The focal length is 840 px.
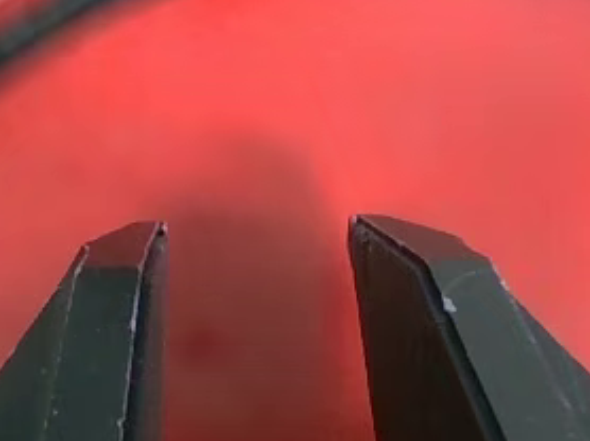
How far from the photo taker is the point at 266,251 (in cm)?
10.3

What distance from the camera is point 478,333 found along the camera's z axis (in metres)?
0.075

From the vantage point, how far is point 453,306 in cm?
7.7

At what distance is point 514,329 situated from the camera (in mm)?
76

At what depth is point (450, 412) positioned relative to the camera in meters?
0.073

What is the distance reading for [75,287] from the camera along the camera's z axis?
0.077m
